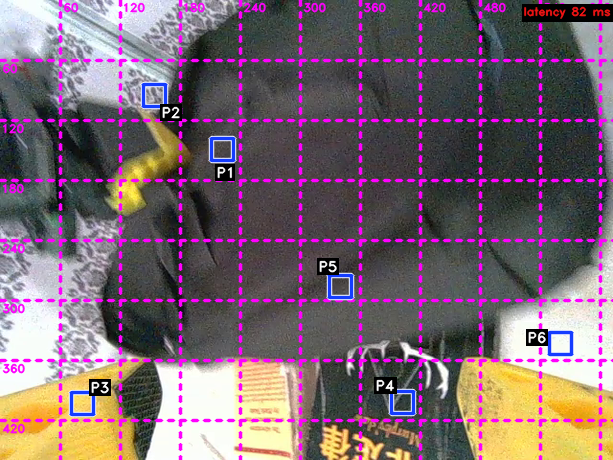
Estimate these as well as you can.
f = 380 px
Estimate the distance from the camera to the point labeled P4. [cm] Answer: approx. 28.1 centimeters
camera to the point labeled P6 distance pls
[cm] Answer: approx. 23.5 centimeters
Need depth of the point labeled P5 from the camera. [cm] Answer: approx. 21.1 centimeters
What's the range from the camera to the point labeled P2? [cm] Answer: approx. 73.8 centimeters
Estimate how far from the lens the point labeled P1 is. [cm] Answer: approx. 26.3 centimeters
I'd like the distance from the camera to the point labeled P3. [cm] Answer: approx. 6.8 centimeters
